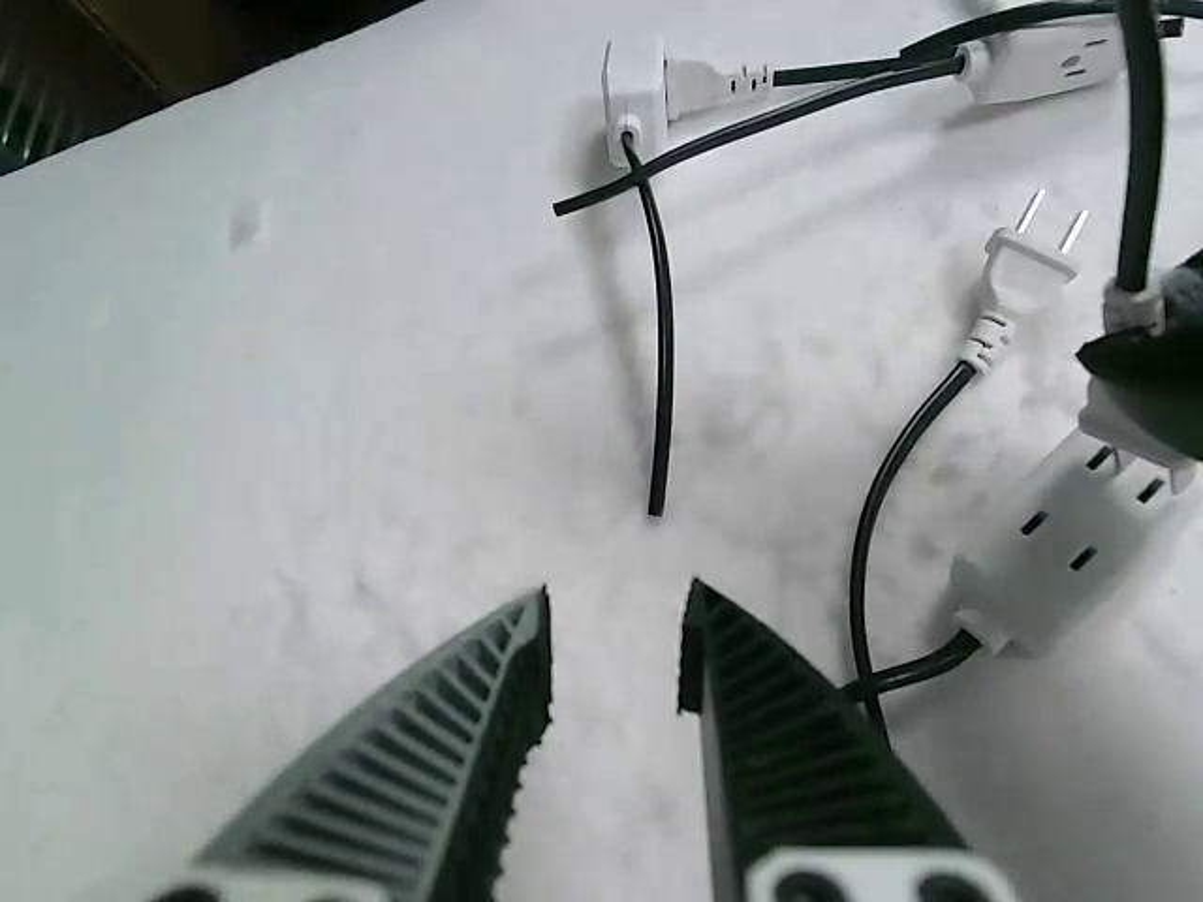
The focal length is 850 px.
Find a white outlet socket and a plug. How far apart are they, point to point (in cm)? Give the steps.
White outlet socket: at (1096, 515), depth ≈ 17.2 cm
Plug: at (1025, 273), depth ≈ 21.3 cm
Gap across the image ≈ 5.7 cm
Depth gap = 21.3 - 17.2 = 4.1 cm
Straight-line distance = sqrt(gap across the image^2 + depth gap^2) = sqrt(5.7^2 + 4.1^2) = 7.0 cm
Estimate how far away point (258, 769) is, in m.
0.208
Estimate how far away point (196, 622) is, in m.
0.231
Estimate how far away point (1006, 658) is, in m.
0.179
